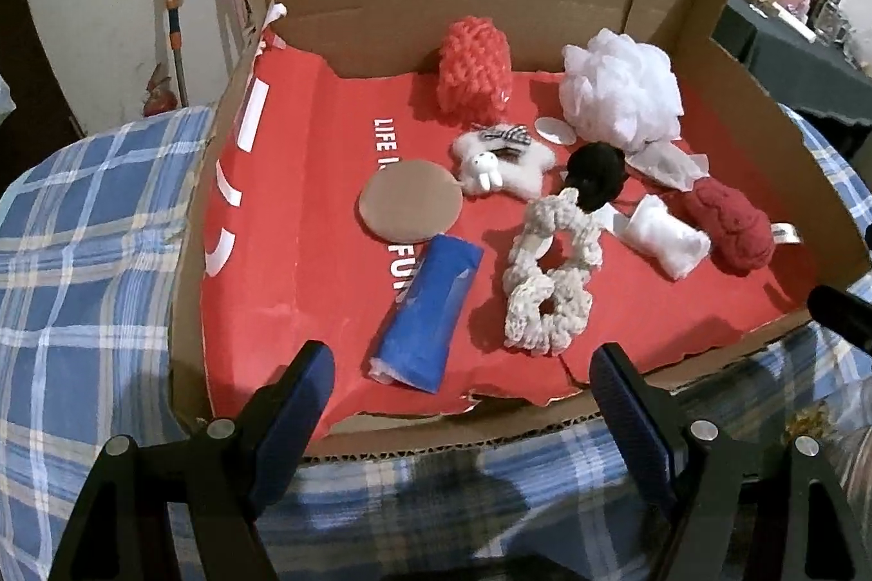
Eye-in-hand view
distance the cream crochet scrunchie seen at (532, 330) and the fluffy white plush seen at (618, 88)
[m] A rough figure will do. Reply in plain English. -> From the cream crochet scrunchie seen at (532, 330) to the fluffy white plush seen at (618, 88) it is 0.16 m.
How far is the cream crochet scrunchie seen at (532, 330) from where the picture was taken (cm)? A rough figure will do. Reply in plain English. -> The cream crochet scrunchie seen at (532, 330) lies at roughly 16 cm from the camera.
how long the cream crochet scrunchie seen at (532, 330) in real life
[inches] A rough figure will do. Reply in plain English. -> Tip to tip, the cream crochet scrunchie seen at (532, 330) measures about 3 in.
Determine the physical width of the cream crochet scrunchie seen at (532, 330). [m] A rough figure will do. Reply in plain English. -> The width of the cream crochet scrunchie seen at (532, 330) is 0.04 m.
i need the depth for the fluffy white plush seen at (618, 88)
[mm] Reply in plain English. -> Along the camera's viewing axis, the fluffy white plush seen at (618, 88) is 223 mm out.
